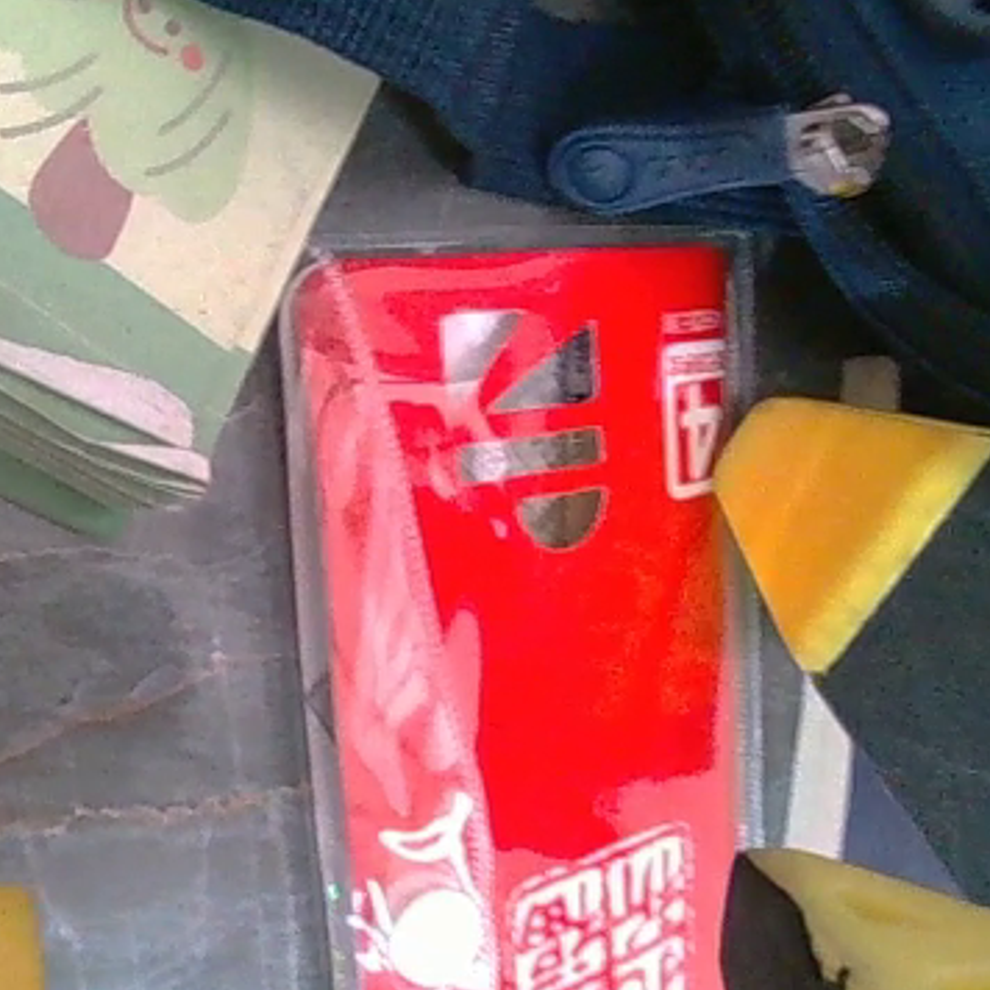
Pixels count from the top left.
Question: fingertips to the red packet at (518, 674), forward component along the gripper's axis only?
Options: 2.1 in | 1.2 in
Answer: 2.1 in

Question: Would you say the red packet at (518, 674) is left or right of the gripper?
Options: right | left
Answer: right

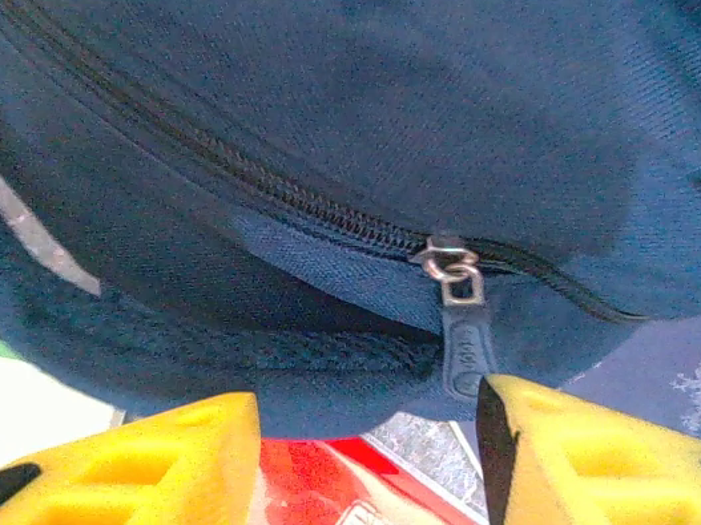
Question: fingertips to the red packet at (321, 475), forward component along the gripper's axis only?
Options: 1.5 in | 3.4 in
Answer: 3.4 in

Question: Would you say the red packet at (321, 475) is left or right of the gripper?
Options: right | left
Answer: left

